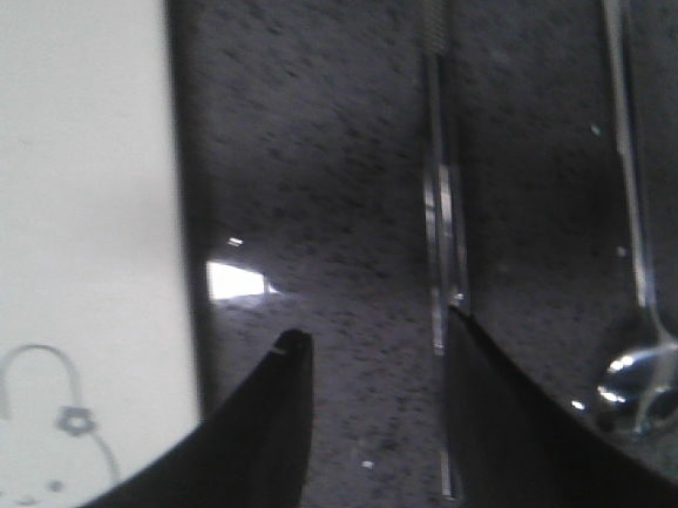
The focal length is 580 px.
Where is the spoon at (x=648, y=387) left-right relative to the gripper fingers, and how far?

91 millimetres right

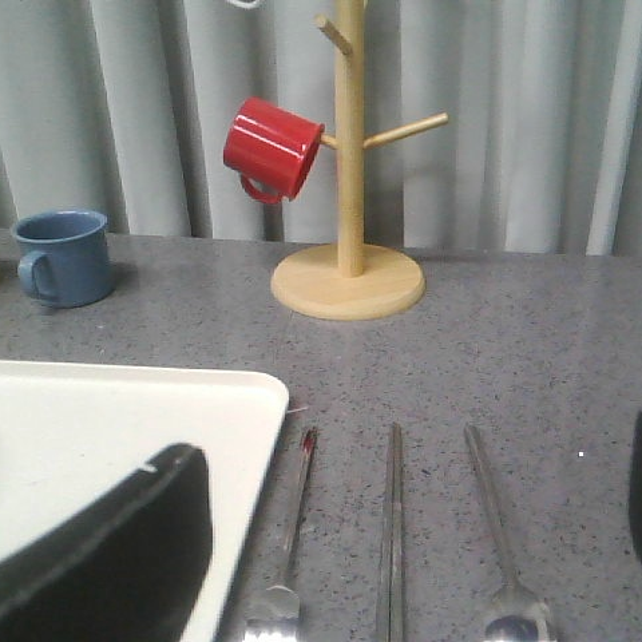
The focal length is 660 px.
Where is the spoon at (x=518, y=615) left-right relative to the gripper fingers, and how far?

49 millimetres right

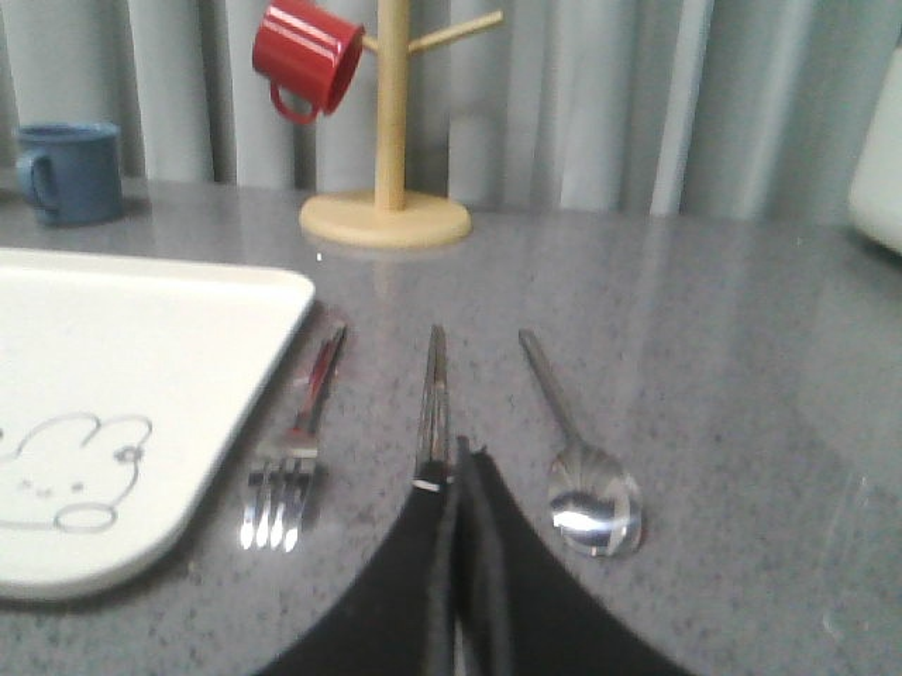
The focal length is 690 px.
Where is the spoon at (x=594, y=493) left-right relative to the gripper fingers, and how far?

53 millimetres right

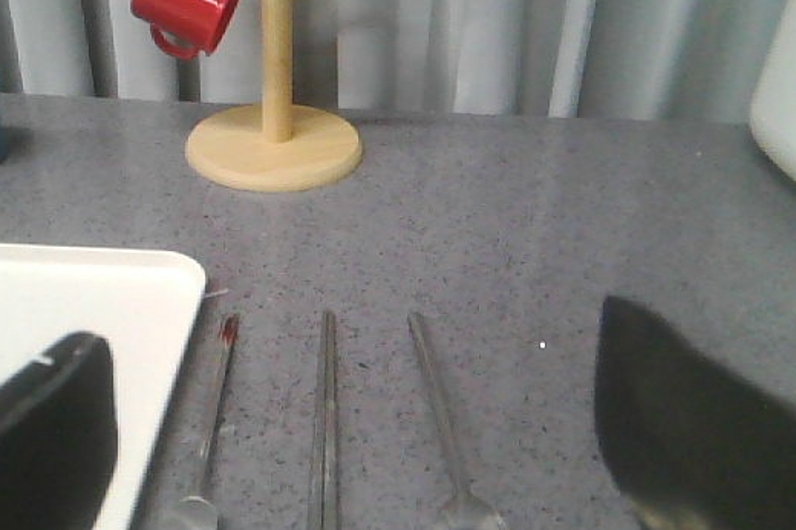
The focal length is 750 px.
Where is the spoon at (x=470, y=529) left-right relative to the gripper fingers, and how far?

50 millimetres right

